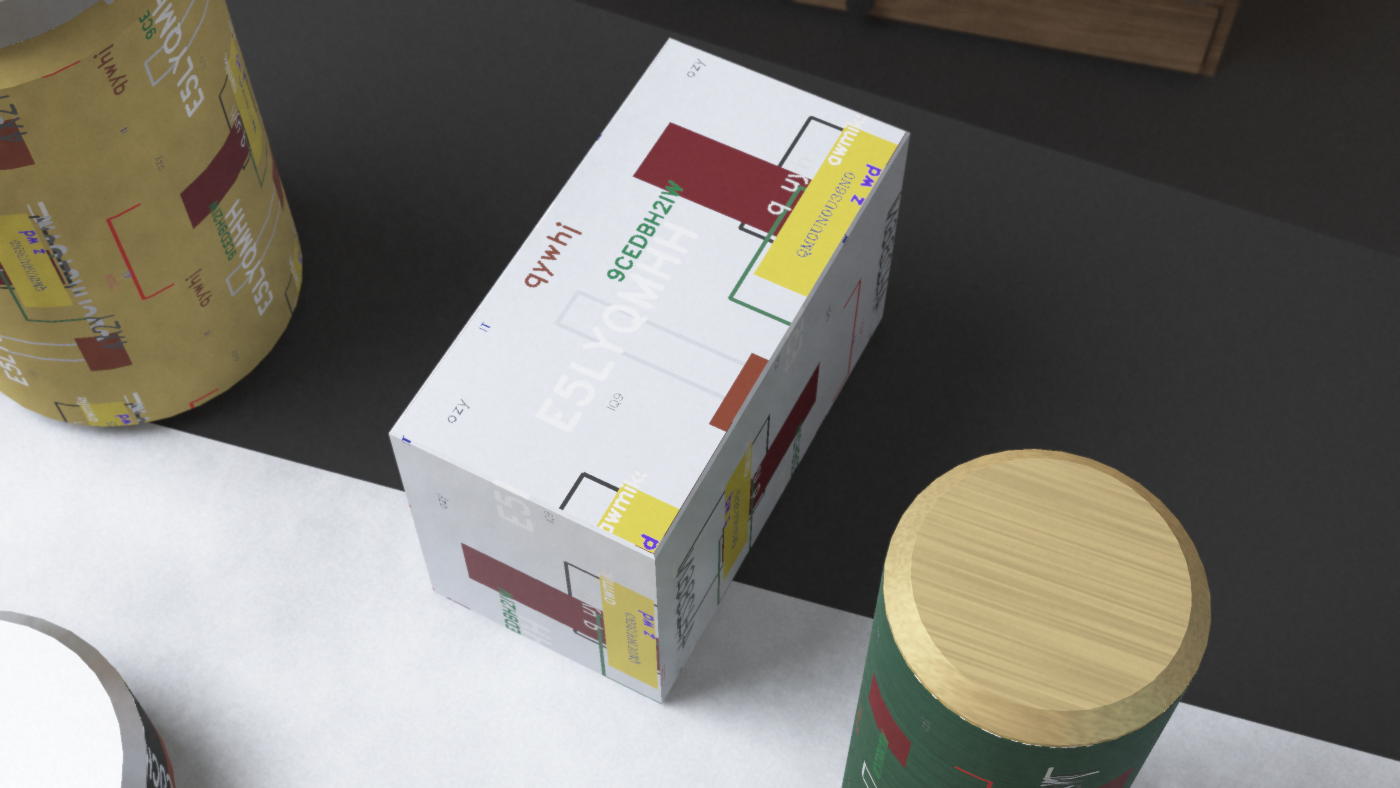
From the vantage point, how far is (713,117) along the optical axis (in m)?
0.422

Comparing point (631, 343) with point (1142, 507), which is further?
point (631, 343)

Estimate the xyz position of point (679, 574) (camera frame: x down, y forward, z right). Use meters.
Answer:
(0.038, 0.389, -0.004)

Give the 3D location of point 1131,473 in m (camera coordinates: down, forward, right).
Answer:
(0.020, 0.461, 0.108)

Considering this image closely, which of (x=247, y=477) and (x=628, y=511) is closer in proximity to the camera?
(x=628, y=511)

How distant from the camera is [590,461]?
37.4 centimetres

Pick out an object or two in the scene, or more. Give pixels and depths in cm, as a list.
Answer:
- box (654, 365): 38.7 cm

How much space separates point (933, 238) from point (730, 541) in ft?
0.398

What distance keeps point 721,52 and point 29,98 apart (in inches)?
8.87

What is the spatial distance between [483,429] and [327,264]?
0.445 feet

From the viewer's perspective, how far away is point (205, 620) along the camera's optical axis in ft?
1.442

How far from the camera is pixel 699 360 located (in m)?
0.387

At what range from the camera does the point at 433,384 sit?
38.4 cm

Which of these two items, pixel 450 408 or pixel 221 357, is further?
pixel 221 357

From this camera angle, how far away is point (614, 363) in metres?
0.387

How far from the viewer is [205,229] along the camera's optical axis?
1.381ft

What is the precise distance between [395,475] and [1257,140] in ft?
4.419

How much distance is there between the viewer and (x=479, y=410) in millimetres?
381
